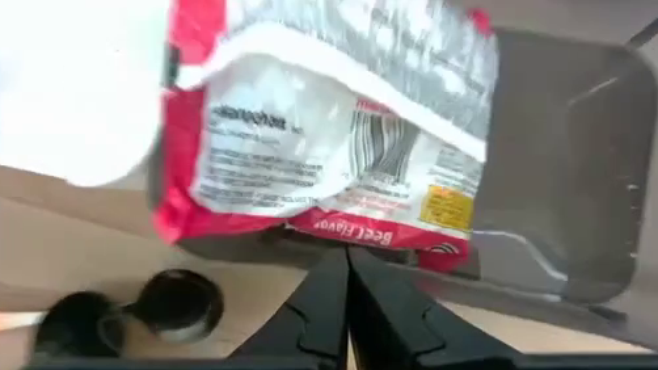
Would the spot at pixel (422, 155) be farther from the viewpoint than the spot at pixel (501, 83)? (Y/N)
N
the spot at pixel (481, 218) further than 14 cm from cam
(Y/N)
Y
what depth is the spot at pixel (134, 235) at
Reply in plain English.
It's about 20.5 cm away.
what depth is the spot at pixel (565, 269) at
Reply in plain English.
Close to 18.8 cm.
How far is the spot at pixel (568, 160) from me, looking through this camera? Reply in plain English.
19.6 cm or so.
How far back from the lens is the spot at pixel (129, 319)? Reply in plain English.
Roughly 19.1 cm from the viewpoint.
